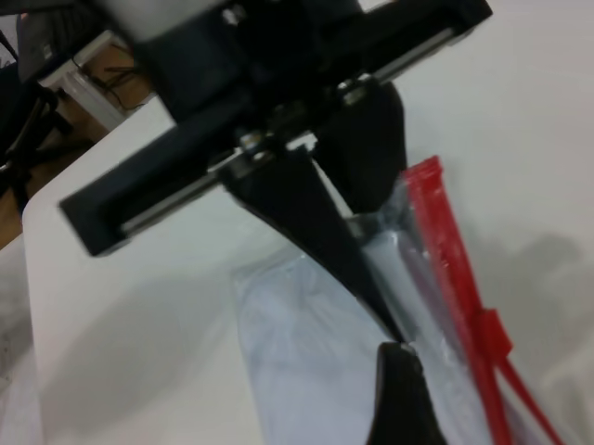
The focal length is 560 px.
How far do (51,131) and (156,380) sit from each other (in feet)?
7.461

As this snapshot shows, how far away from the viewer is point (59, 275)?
58.1cm

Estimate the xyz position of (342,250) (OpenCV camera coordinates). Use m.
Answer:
(0.016, 0.008, 0.182)

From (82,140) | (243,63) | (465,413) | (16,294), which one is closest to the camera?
(243,63)

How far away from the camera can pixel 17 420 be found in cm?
93.1

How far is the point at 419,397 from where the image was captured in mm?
100

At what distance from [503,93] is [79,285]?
418mm

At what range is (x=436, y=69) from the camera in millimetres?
460

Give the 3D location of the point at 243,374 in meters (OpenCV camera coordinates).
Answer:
(-0.034, 0.104, 0.400)

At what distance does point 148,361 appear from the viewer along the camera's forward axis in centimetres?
45.5

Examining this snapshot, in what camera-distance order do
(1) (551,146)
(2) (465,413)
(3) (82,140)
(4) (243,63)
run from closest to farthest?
1. (4) (243,63)
2. (2) (465,413)
3. (1) (551,146)
4. (3) (82,140)

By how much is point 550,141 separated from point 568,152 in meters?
0.015

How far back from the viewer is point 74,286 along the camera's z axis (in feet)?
1.837

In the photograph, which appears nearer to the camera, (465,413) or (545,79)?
(465,413)

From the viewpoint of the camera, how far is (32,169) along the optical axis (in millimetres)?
2413

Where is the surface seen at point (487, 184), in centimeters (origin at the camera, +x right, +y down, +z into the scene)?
(13.0, -2.8, 37.8)

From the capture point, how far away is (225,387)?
40.3 cm

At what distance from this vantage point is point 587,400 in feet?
0.919

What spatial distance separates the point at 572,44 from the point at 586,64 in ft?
0.077

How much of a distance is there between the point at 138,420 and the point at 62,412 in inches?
3.55

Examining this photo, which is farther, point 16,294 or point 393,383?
point 16,294

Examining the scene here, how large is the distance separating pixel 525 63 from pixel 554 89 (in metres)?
0.037

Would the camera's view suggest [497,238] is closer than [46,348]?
Yes
